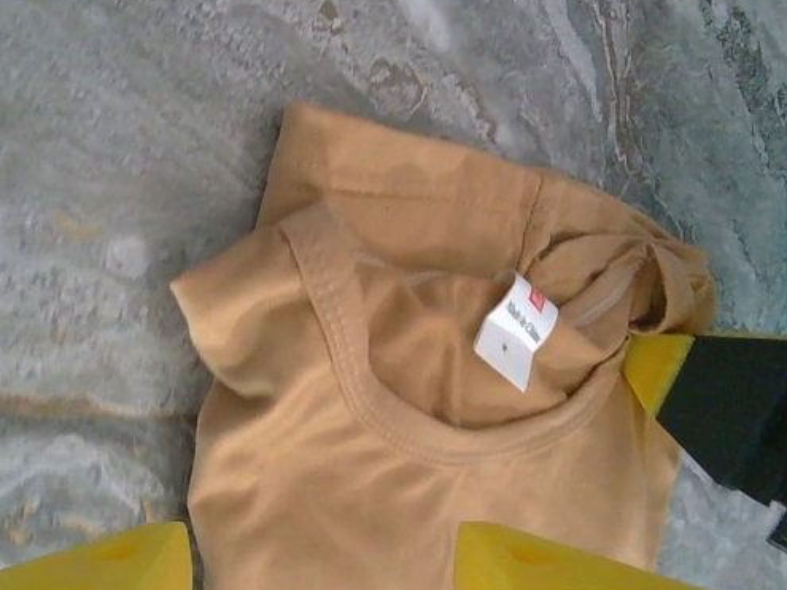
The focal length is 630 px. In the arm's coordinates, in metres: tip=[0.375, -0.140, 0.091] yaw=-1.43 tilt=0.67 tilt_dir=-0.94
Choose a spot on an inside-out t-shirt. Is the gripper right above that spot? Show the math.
Inside-out t-shirt: at (360, 433)
Going straight down, the gripper lands at: (144, 426)
Gap right in the image ≈ 0.059 m
Gap up in the image ≈ -0.010 m
Image right, in the arm's axes = (cos(yaw), sin(yaw)) = (cos(-1.43), sin(-1.43)) = (0.140, -0.990)
Image up, in the arm's axes = (-sin(yaw), cos(yaw)) = (0.990, 0.140)
Move = gap right × image right + gap up × image up = 0.059 × (0.140, -0.990) + (-0.010) × (0.990, 0.140) = (-0.002, -0.060) m
Target = tip + move = (0.375, -0.140) + (-0.002, -0.060) = (0.373, -0.200) m
Length of the move = √((-0.002)² + (-0.060)²) = 0.060 m
Lined up (within 0.02 m)? 0.060 ≥ 0.02, so no
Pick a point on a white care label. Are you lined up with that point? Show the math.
White care label: at (519, 325)
Going straight down, the gripper lands at: (144, 426)
Gap right in the image ≈ 0.120 m
Gap up in the image ≈ 0.016 m
Image right, in the arm's axes = (cos(yaw), sin(yaw)) = (cos(-1.43), sin(-1.43)) = (0.140, -0.990)
Image up, in the arm's axes = (-sin(yaw), cos(yaw)) = (0.990, 0.140)
Move = gap right × image right + gap up × image up = 0.120 × (0.140, -0.990) + 0.016 × (0.990, 0.140) = (0.033, -0.117) m
Target = tip + move = (0.375, -0.140) + (0.033, -0.117) = (0.408, -0.257) m
Length of the move = √(0.033² + (-0.117)²) = 0.122 m
Lined up (within 0.02 m)? 0.122 ≥ 0.02, so no
